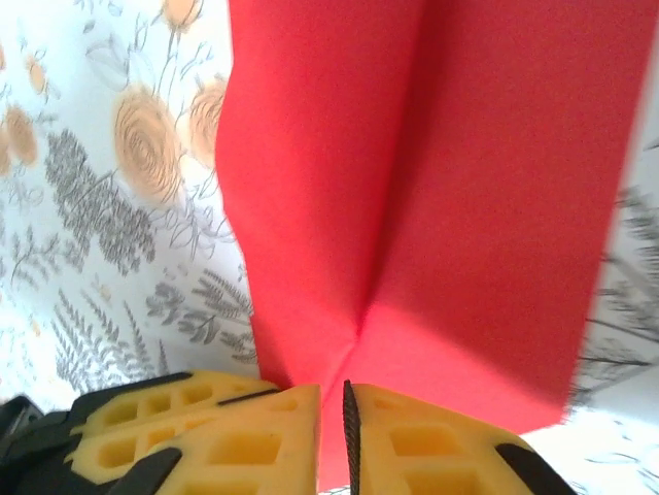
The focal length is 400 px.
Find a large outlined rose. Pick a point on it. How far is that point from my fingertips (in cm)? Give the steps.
Where the fingertips would meet: at (337, 400), depth ≈ 9.3 cm
Large outlined rose: at (147, 149), depth ≈ 14.7 cm
Forward = object depth - fingertip depth = 14.7 - 9.3 = 5.4 cm
Right of the fingertips ≈ -6.9 cm
Down from the fingertips ≈ -7.2 cm
Straight-line distance = √(forward² + right² + down²) = √(5.4² + (-6.9)² + (-7.2)²) = 11.3 cm
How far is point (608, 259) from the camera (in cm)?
7.8
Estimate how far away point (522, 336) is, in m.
0.092
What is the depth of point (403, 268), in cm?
10.3
